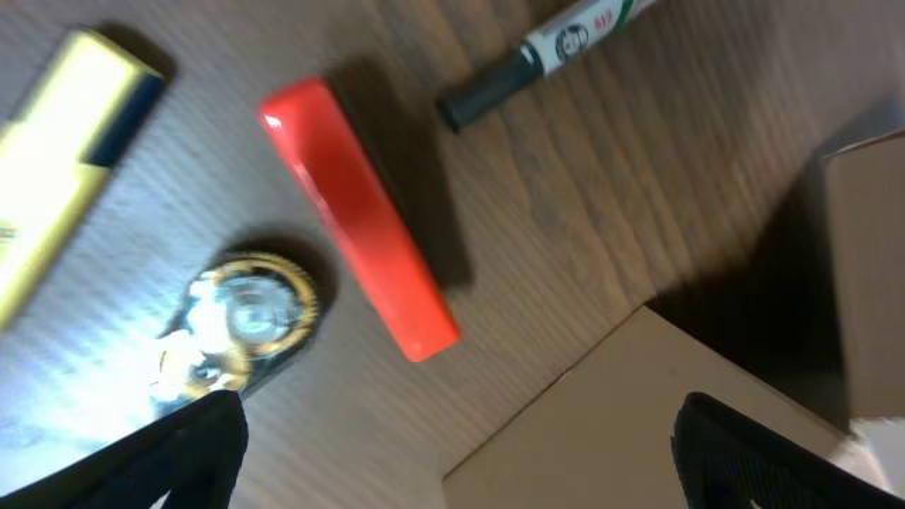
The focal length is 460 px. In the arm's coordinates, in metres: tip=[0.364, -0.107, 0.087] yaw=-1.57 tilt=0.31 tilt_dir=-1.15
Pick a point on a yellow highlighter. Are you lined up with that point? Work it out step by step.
Yellow highlighter: pixel (67, 135)
Spot straight below the gripper: (399, 296)
Offset right in the image ≈ -0.091 m
Offset up in the image ≈ 0.052 m
Image right, in the arm's axes = (cos(yaw), sin(yaw)) = (cos(-1.57), sin(-1.57)) = (0.001, -1.000)
Image up, in the arm's axes = (-sin(yaw), cos(yaw)) = (1.000, 0.001)
Move = offset right · image right + offset up · image up = -0.091 · (0.001, -1.000) + 0.052 · (1.000, 0.001) = (0.052, 0.091) m
New position = tip + move = (0.364, -0.107) + (0.052, 0.091) = (0.416, -0.016) m
Distance to move = √(0.052² + 0.091²) = 0.105 m
Lined up (within 0.02 m)? 0.105 ≥ 0.02, so no
